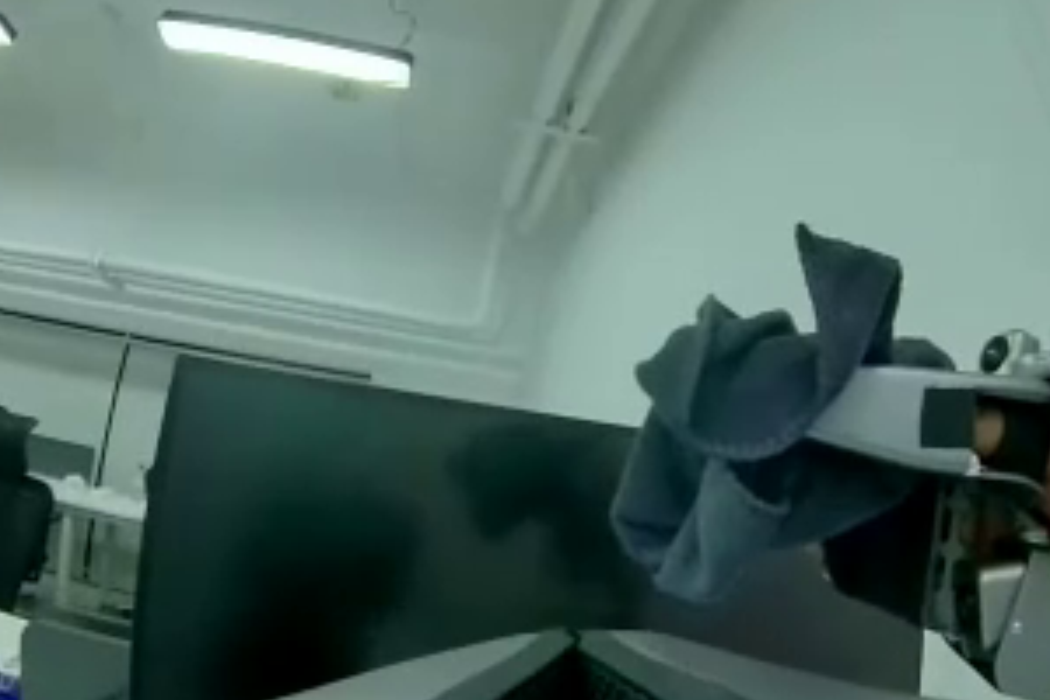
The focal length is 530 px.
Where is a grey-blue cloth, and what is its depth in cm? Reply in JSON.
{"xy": [722, 484], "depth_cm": 15.7}
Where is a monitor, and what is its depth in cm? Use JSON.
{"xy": [334, 526], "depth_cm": 26.6}
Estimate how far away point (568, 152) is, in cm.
259.2
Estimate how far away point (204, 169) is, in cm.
307.2
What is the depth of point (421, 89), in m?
2.88
